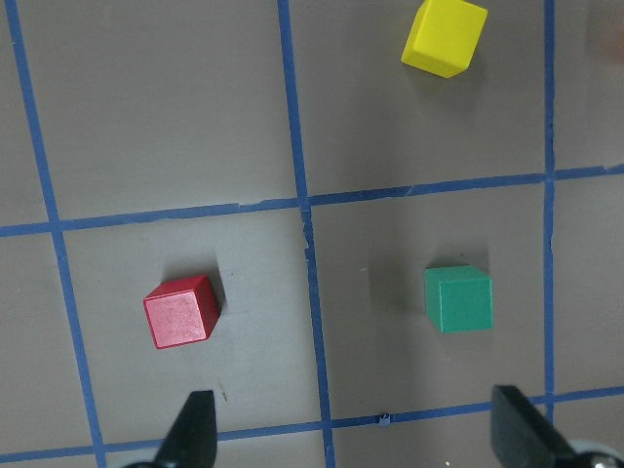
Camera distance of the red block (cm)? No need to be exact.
about 40 cm
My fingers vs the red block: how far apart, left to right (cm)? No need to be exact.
left by 13 cm
